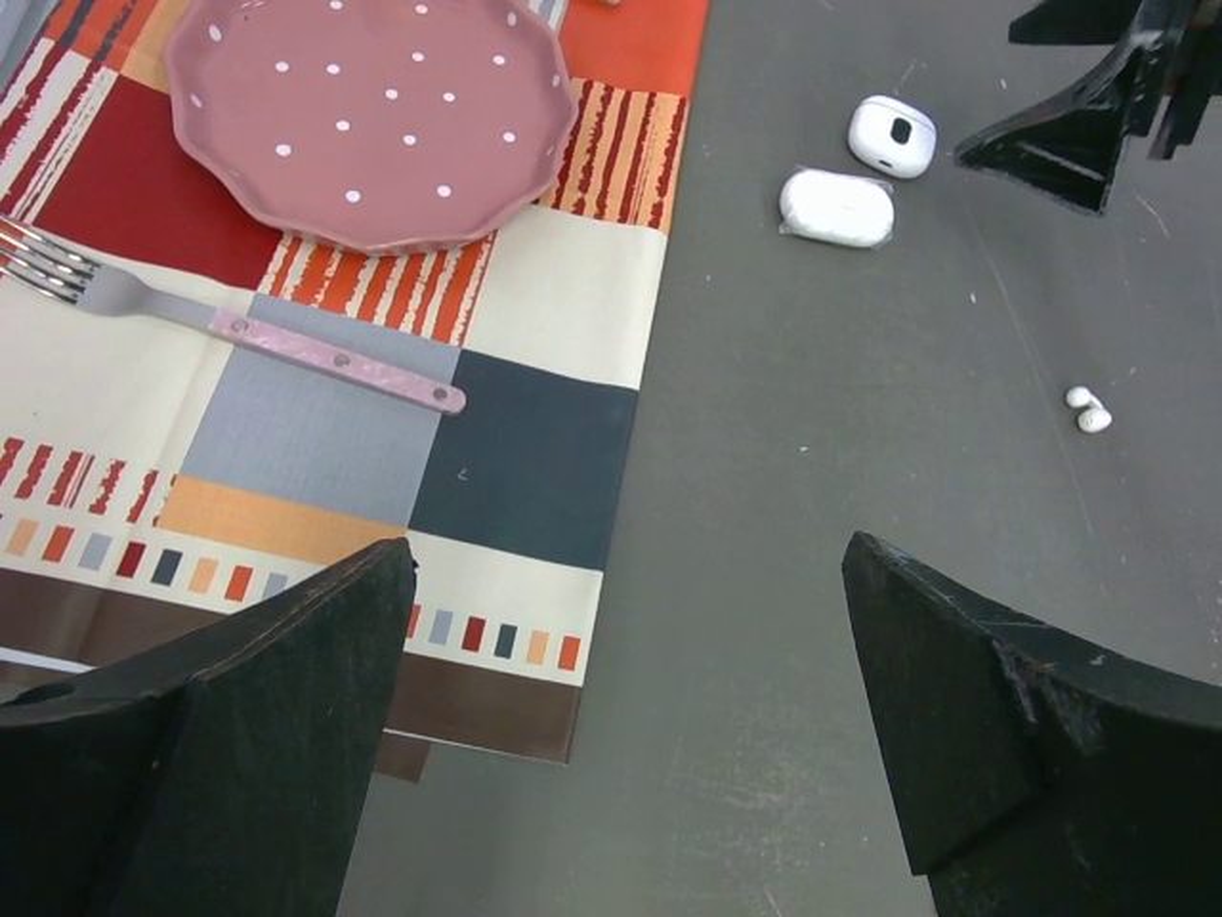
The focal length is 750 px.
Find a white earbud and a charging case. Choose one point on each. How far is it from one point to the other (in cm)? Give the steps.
White earbud: at (1096, 419), depth ≈ 42.5 cm
Charging case: at (892, 138), depth ≈ 44.3 cm
Offset across the image ≈ 20.2 cm
Depth offset = 44.3 - 42.5 = 1.8 cm
Distance = √(offset across the image² + depth offset²) = √(20.2² + 1.8²) = 20.3 cm
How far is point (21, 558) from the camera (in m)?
0.290
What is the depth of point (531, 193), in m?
0.373
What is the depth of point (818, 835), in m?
0.328
